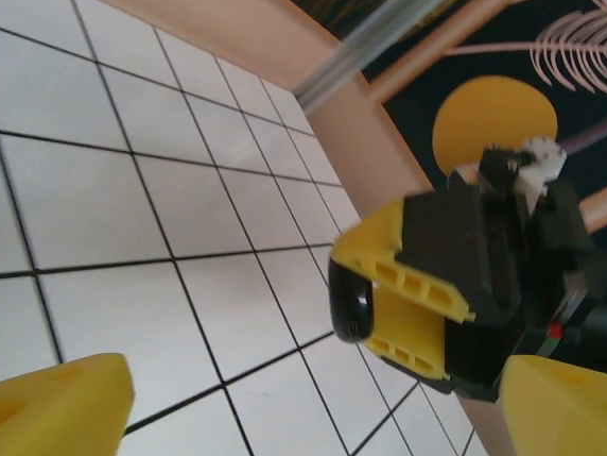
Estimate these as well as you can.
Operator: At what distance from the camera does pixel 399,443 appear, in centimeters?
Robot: 42.4cm
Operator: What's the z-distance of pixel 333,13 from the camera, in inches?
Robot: 25.7in
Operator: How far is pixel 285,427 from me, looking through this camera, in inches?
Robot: 12.7in
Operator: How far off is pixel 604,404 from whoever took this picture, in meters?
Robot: 0.067m
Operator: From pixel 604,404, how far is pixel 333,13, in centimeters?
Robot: 69.1cm
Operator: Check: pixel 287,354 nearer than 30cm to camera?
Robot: no
